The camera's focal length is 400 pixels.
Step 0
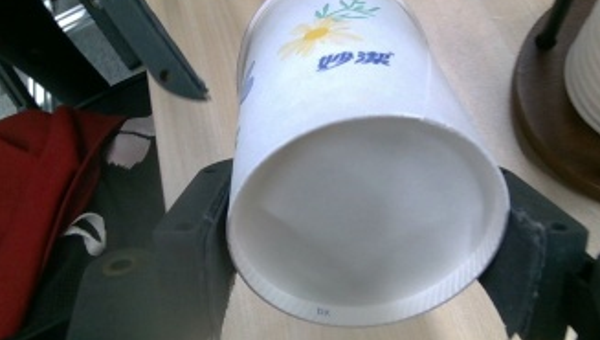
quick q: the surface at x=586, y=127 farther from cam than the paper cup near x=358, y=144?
yes
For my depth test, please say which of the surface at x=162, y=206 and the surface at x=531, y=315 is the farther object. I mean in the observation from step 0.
the surface at x=162, y=206
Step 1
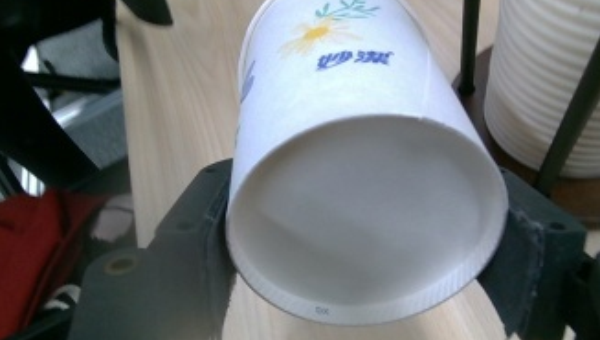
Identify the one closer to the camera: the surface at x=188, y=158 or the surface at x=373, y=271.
the surface at x=373, y=271
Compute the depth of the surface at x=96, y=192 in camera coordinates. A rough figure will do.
about 47 cm
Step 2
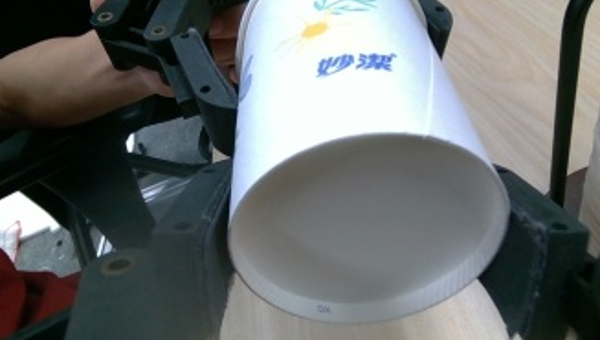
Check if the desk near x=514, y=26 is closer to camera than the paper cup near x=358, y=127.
no
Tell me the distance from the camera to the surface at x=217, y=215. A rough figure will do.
about 7 cm
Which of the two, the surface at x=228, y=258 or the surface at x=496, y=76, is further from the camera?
the surface at x=496, y=76
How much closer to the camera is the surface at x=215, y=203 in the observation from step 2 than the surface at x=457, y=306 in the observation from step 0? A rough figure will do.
8 cm
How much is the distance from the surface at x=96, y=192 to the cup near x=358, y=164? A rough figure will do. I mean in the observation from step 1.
about 48 cm
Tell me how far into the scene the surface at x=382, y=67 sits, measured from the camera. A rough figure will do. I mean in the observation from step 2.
about 7 cm
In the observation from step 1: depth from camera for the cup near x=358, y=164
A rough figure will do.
about 6 cm
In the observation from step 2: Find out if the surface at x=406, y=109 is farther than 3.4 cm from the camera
yes
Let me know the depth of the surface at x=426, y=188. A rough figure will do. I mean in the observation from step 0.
about 6 cm
